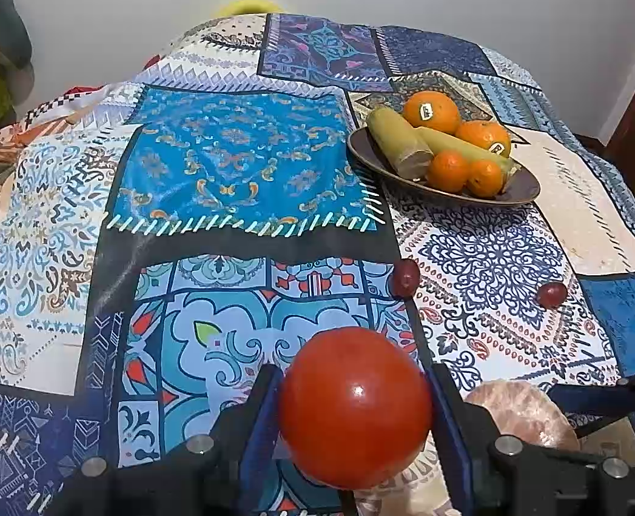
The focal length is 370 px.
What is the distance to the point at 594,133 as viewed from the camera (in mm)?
1764

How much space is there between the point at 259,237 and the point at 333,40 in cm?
46.3

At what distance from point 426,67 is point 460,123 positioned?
0.230 m

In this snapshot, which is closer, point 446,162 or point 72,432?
point 72,432

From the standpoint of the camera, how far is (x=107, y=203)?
251 millimetres

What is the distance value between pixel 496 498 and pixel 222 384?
0.519ft

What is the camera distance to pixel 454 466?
0.074 metres

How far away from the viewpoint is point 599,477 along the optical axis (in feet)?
0.171

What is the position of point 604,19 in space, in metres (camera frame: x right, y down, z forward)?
(1.378, -1.243, 1.151)

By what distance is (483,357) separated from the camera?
214 millimetres

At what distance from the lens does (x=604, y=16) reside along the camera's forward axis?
1137 millimetres

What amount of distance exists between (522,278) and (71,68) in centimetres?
156.4

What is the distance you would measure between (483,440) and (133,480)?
0.081m

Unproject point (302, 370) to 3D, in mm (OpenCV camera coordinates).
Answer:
(-5, 32, 103)

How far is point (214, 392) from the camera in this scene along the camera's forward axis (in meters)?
0.186

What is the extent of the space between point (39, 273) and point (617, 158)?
98.95 inches

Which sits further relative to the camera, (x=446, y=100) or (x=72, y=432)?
(x=446, y=100)

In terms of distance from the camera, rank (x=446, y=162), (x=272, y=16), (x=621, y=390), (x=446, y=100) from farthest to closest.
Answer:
(x=272, y=16) → (x=446, y=100) → (x=446, y=162) → (x=621, y=390)

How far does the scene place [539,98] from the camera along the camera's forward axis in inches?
21.84

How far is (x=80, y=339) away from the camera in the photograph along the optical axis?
0.209 m

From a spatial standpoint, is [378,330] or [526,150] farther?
[526,150]

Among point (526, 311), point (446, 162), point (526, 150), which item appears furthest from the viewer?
point (526, 150)

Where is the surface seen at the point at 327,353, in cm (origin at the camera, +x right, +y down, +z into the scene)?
(0.3, 2.7, 10.3)
